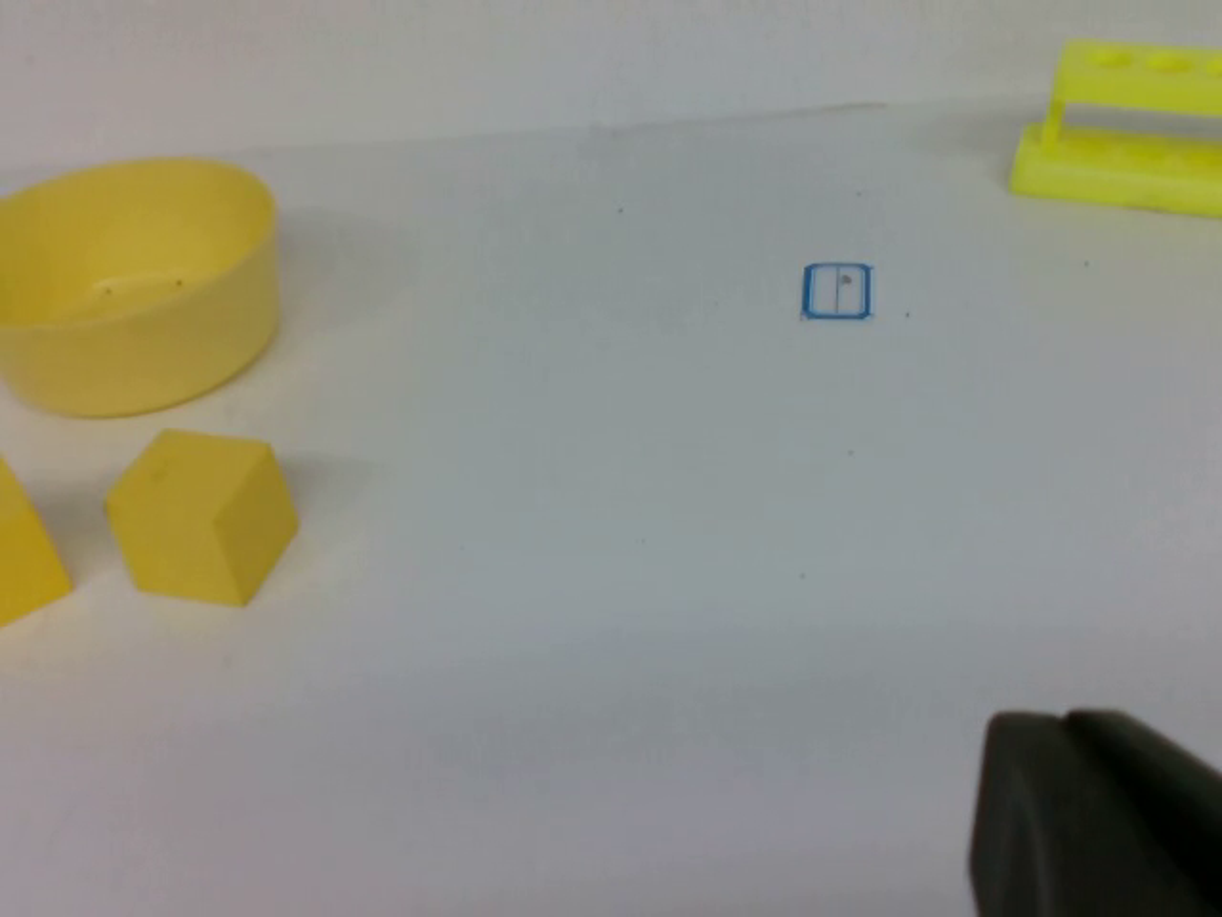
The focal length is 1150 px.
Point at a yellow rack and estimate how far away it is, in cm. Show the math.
Position in the image: (1079, 163)
Edges: (1116, 203), (1127, 44)
Size in the image = √((1127 - 1116)² + (203 - 44)²) = 159 px
Real size ≈ 6.9 cm
Depth = focal length × real size / size in the image = 1150 × 6.9 / 159 = 49.9 cm
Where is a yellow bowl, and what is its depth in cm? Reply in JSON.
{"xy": [138, 266], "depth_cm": 50.1}
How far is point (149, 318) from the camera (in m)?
0.401
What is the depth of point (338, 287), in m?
0.501
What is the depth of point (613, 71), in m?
0.585
